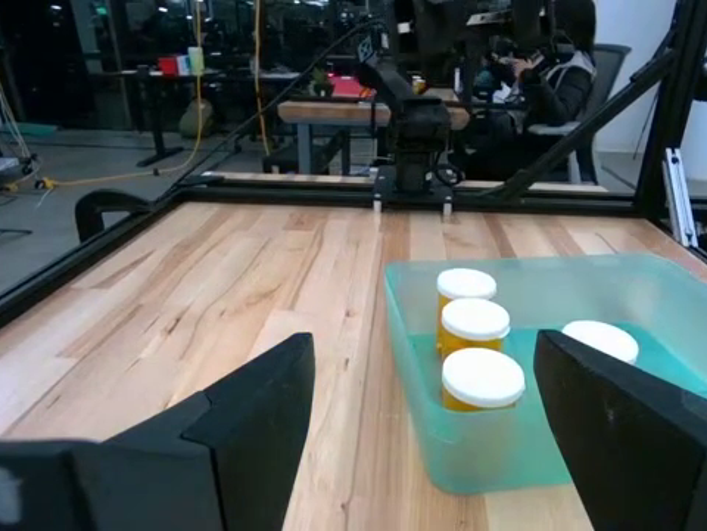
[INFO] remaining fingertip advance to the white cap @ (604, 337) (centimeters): 18
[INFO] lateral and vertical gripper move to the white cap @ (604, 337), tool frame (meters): 0.13 right, 0.09 down
